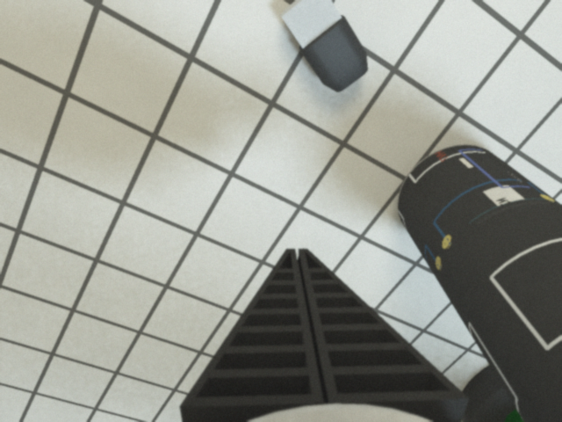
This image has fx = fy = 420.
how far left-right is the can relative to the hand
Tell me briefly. 62 mm right, approximately.
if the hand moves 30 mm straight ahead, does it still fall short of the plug Yep
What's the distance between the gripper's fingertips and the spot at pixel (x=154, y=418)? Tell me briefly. The gap is 207 mm.
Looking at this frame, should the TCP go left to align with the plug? Nope
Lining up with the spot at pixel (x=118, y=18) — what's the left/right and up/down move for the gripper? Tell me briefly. 63 mm left and 63 mm up, then it's aligned.
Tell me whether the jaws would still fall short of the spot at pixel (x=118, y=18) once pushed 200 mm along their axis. Nope
